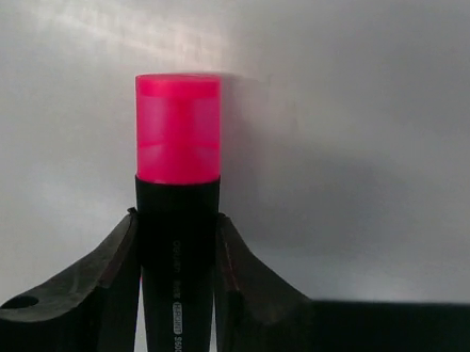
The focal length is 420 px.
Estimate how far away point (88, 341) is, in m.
0.07
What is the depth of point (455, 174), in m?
0.15
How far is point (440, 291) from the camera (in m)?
0.16
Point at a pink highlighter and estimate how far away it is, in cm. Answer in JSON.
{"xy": [177, 105], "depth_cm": 11.9}
